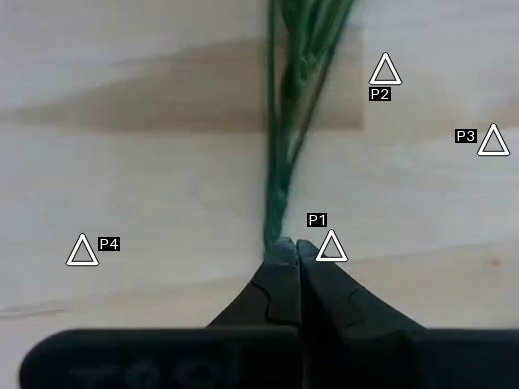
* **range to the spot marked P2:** 10.5 cm
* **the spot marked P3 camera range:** 11.5 cm
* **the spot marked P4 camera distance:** 13.0 cm
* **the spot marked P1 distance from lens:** 13.1 cm
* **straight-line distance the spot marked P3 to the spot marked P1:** 6.6 cm
